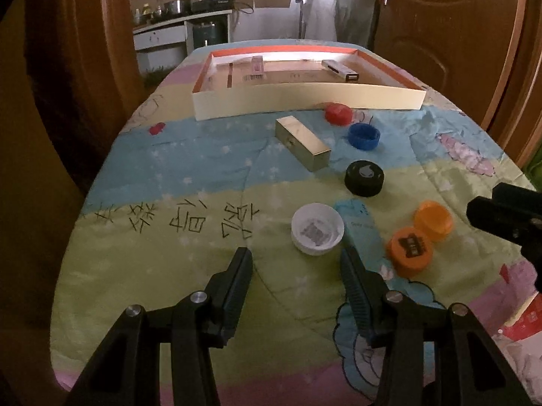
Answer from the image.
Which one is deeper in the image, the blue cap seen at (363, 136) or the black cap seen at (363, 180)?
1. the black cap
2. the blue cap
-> 2
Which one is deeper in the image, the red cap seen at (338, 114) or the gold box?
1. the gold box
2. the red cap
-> 2
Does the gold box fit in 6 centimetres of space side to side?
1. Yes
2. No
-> 1
